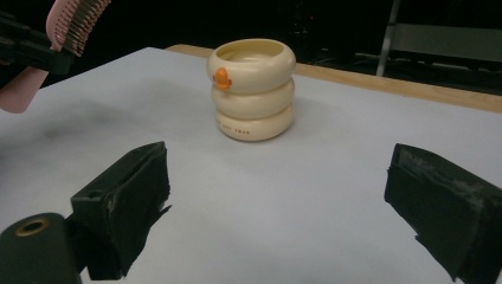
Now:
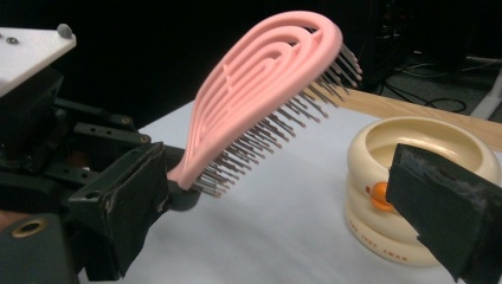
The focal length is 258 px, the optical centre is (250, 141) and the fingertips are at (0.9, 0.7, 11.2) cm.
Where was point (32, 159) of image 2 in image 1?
out of view
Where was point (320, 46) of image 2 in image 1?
out of view
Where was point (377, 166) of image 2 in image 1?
[220, 61]
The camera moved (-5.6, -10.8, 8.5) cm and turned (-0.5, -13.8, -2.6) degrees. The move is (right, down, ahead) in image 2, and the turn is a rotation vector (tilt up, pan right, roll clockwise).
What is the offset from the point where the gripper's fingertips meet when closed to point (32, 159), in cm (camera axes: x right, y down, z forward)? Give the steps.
In image 1: out of view, so can't triangulate
Depth ≈ 14.0 cm
Right of the camera = (x - centre x) * depth / focal length = (32 - 250) * 14.0 / 258 = -11.8 cm
Down from the camera = (y - centre y) * depth / focal length = (159 - 141) * 14.0 / 258 = 1.0 cm
Offset = (right, down, depth) - fingertips = (-11.8, 1.0, 14.0) - (0.9, 0.7, 11.2) = (-12.7, 0.3, 2.8) cm
Between the fingers? no
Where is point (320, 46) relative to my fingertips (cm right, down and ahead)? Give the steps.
In image 1: out of view, so can't triangulate
Depth ≈ 9.8 cm
Right of the camera = (x - centre x) * depth / focal length = (320 - 250) * 9.8 / 258 = 2.7 cm
Down from the camera = (y - centre y) * depth / focal length = (46 - 141) * 9.8 / 258 = -3.6 cm
Offset = (right, down, depth) - fingertips = (2.7, -3.6, 9.8) - (0.9, 0.7, 11.2) = (1.8, -4.3, -1.4) cm
Between the fingers? no
